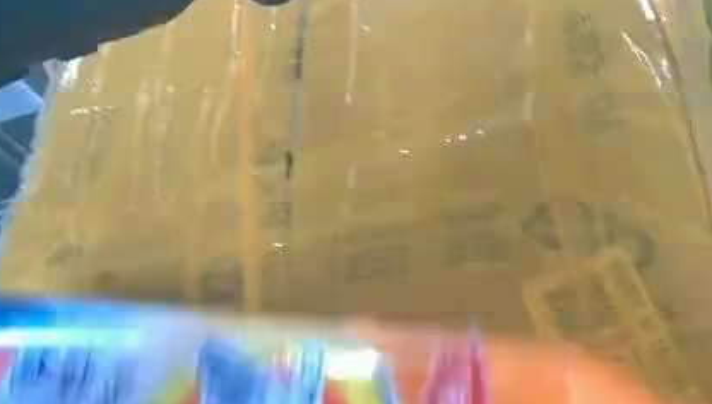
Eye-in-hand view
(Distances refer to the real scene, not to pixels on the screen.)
1. distance point column 570, row 249 and point column 283, row 249
108 millimeters
2. Camera-to-point column 397, row 105 range?
299 millimeters
3. Would you say point column 33, row 185 or point column 577, row 231 is farther from the camera?
point column 33, row 185
4. Which is further off, point column 625, row 88 or point column 682, row 269?
point column 625, row 88
5. Need depth of point column 283, row 249 from the camera.
284 millimeters
